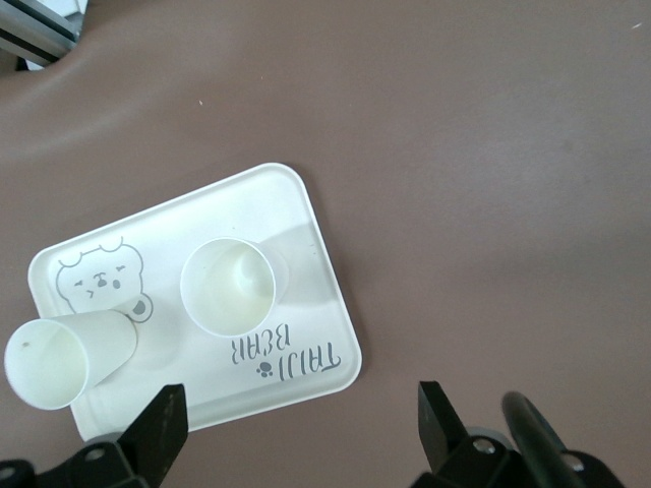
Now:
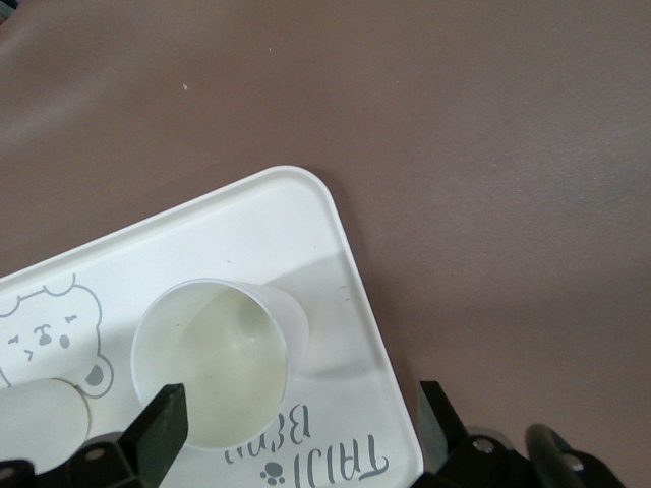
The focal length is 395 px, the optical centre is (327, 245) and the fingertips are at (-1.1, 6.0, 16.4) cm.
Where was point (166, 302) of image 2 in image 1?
[200, 251]
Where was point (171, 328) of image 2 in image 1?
[200, 270]
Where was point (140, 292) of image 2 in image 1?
[171, 249]
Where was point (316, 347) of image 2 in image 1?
[293, 285]
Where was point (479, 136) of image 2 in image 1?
[404, 144]
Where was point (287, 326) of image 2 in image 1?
[276, 271]
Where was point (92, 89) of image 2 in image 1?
[132, 103]
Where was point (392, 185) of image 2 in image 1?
[345, 177]
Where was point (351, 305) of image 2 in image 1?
[317, 257]
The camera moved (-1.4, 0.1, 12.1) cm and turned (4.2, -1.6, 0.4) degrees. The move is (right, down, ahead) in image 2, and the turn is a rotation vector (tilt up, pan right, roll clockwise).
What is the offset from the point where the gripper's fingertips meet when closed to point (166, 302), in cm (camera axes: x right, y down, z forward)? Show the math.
In image 1: (200, 251)
Lens distortion: small
Corrected for the turn = (200, 251) rotated by (-4.2, 1.6, -0.4) degrees = (212, 281)
Parallax in x = 212 - 166 = 46 px
Pixels from centre = 212 - 327 = -115 px
Depth = (focal length × move right - pixels from centre × move ahead) / parallax = (395 × (-1.4) - (-115) × 12.1) / 46 = (-553 - (-1391.5)) / 46 = 838.5 / 46 = 18.2 cm
Right of the camera = (x - centre x) × depth / focal length = (166 - 327) × 18.2 / 395 = -7.4 cm
Down from the camera = (y - centre y) × depth / focal length = (302 - 245) × 18.2 / 395 = 2.6 cm
From the fingertips = (right, down, depth) - fingertips = (-7.4, 2.6, 18.2) - (-1.1, 6.0, 16.4) = (-6.3, -3.4, 1.8) cm
If I closed now, would that point be between the fingertips? no
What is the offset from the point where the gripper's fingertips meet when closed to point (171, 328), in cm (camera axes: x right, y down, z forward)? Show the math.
In image 1: (200, 270)
Lens distortion: small
Corrected for the turn = (200, 270) rotated by (-4.2, 1.6, -0.4) degrees = (211, 300)
Parallax in x = 211 - 171 = 40 px
Pixels from centre = 211 - 327 = -116 px
Depth = (focal length × move right - pixels from centre × move ahead) / parallax = (395 × (-1.4) - (-116) × 12.1) / 40 = (-553 - (-1403.6)) / 40 = 850.6 / 40 = 21.3 cm
Right of the camera = (x - centre x) × depth / focal length = (171 - 327) × 21.3 / 395 = -8.4 cm
Down from the camera = (y - centre y) × depth / focal length = (328 - 245) × 21.3 / 395 = 4.5 cm
From the fingertips = (right, down, depth) - fingertips = (-8.4, 4.5, 21.3) - (-1.1, 6.0, 16.4) = (-7.3, -1.5, 4.9) cm
If I closed now, would that point be between the fingertips? no
